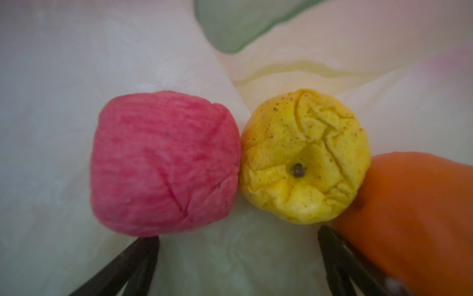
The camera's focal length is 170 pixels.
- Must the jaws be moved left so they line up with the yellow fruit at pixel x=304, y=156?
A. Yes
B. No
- B.
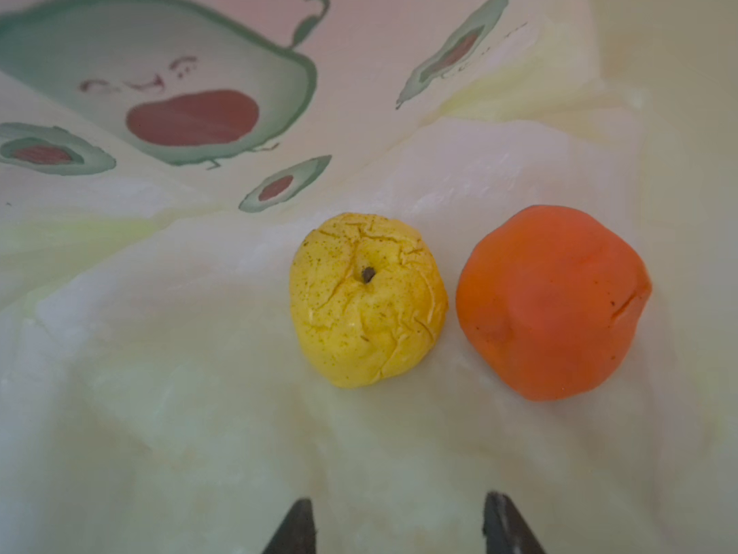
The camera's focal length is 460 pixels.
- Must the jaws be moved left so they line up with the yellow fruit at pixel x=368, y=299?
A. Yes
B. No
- A.
